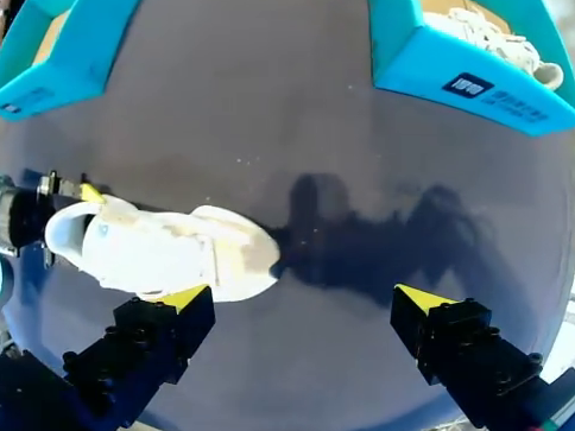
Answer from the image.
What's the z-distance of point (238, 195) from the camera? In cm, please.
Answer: 29.5cm
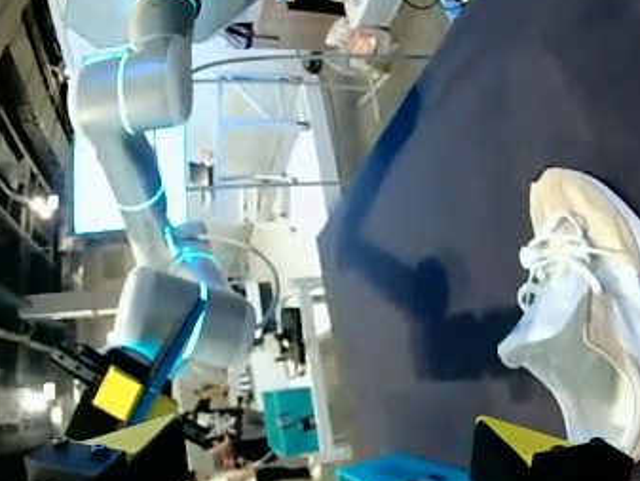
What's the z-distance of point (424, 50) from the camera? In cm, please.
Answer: 190.6cm
